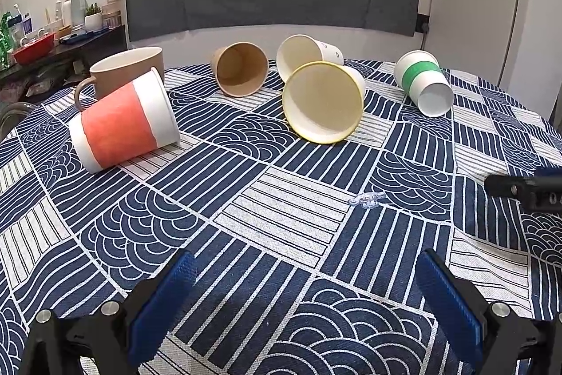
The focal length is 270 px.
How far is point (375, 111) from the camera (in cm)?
32.7
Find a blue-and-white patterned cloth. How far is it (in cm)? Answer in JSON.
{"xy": [308, 341], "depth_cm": 11.4}
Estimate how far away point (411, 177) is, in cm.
22.4
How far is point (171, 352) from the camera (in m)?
0.10
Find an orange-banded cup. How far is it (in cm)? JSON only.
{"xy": [133, 120], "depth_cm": 18.2}
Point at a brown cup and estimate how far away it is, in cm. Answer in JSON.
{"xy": [239, 66], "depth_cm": 33.4}
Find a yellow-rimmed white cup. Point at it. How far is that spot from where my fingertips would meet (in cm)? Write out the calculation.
Where the fingertips would meet: pixel (303, 246), depth ≈ 13.1 cm
Yellow-rimmed white cup: pixel (323, 96), depth ≈ 24.2 cm
Ahead = object depth − fingertip depth = 24.2 − 13.1 = 11.1 cm
Right of the fingertips ≈ 1.8 cm
Down from the fingertips ≈ -10.6 cm
Total distance = √(ahead² + right² + down²) = √(11.1² + 1.8² + (-10.6)²) = 15.5 cm
